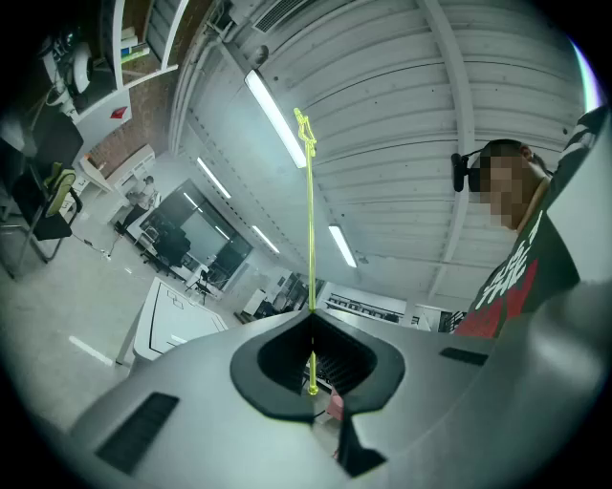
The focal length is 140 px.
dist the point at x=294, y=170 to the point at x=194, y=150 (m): 3.25
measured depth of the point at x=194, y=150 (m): 2.97
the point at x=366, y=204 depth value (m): 2.10
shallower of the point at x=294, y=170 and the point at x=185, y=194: point at x=294, y=170
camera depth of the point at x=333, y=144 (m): 1.62
